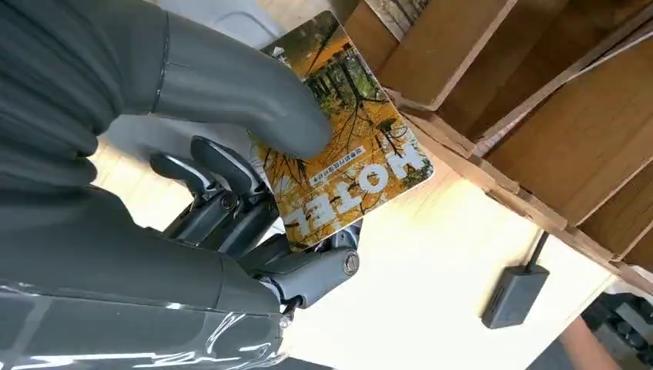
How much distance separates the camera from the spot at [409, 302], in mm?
298 millimetres.

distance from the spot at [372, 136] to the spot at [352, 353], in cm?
24.8 centimetres.

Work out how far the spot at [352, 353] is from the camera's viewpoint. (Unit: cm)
29.9 centimetres.

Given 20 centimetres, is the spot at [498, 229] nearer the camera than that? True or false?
False.

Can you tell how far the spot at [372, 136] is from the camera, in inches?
4.6 inches.

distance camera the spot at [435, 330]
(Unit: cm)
33.6 centimetres.

